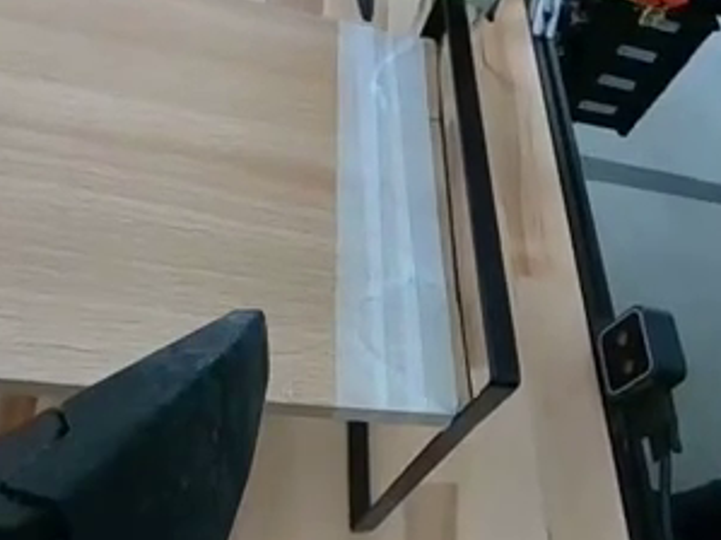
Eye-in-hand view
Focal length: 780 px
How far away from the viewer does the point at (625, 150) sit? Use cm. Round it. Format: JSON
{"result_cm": 199}
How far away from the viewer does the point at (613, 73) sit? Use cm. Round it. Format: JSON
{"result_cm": 82}
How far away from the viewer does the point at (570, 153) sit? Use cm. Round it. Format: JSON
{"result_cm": 59}
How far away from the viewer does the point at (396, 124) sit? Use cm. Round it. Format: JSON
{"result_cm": 35}
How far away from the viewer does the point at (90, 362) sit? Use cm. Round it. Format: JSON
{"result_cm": 26}
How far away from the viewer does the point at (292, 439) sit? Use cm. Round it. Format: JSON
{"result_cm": 42}
